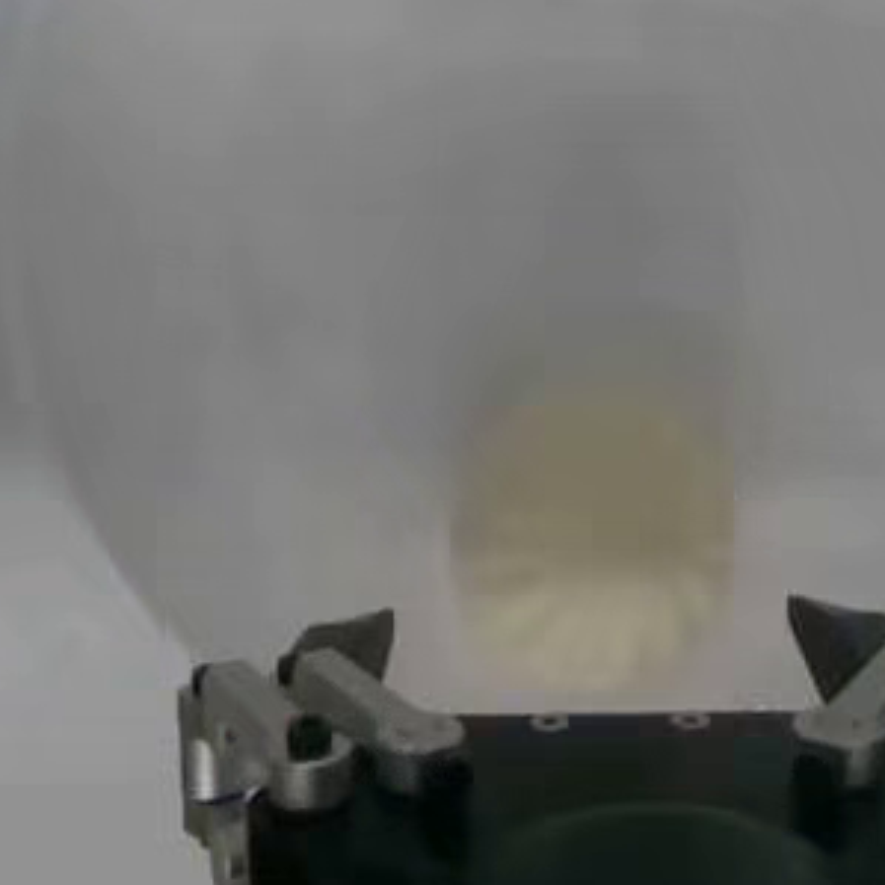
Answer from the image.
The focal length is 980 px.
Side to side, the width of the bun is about 0.08 metres.
